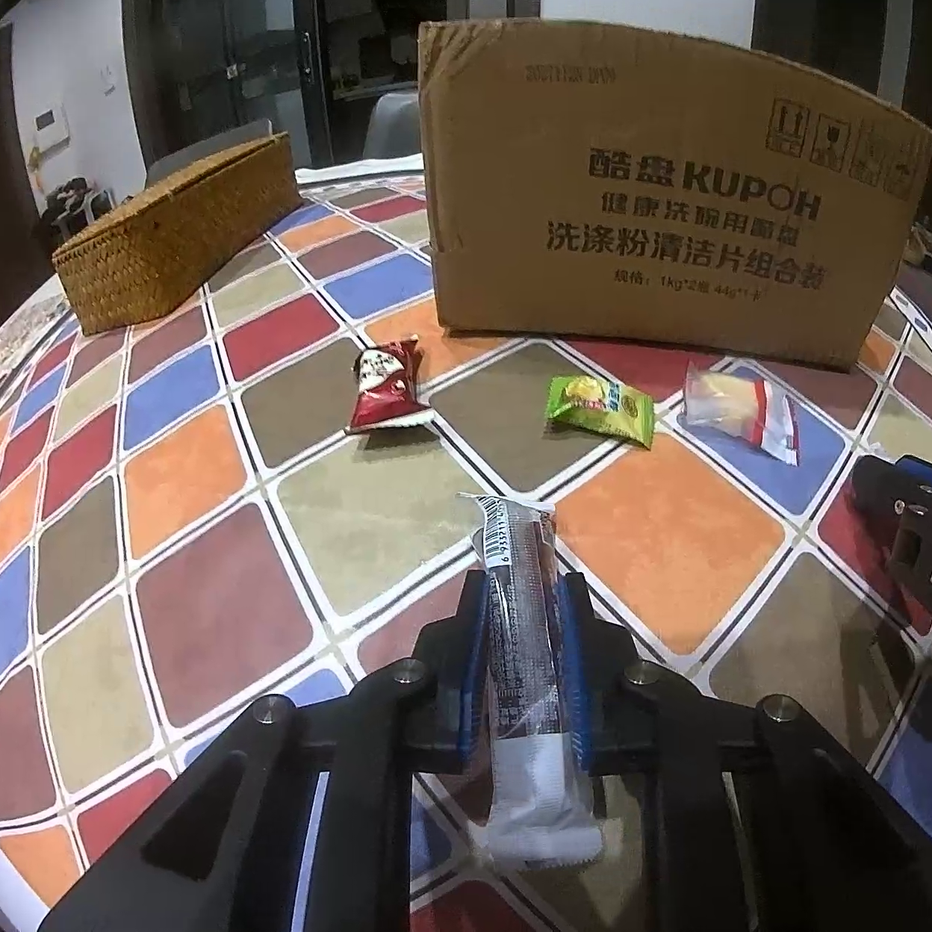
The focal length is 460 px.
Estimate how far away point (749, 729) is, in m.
0.062
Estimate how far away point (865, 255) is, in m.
0.155
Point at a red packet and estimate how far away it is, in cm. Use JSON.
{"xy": [385, 394], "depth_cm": 16.8}
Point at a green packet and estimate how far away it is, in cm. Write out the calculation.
Pixel: (598, 410)
Opposite edges: (547, 394), (655, 422)
Span in the image = √((655 − 547)² + (422 − 394)²) = 112 px
Real span ≈ 4.5 cm
Depth = focal length × real span / span in the image = 460 × 4.5 / 112 = 18.5 cm
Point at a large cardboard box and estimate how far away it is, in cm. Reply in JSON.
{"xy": [665, 207], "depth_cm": 15.9}
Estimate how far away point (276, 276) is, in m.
0.287
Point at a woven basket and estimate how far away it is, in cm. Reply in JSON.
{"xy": [179, 234], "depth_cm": 25.2}
